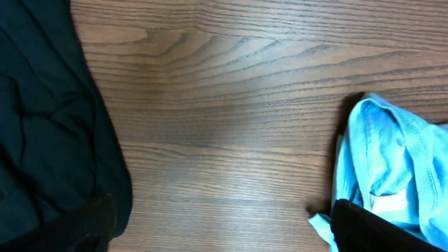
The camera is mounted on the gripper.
1. Determine whether the black garment at x=42, y=105 is within 10 centimetres of the end-effector fingertips.
nope
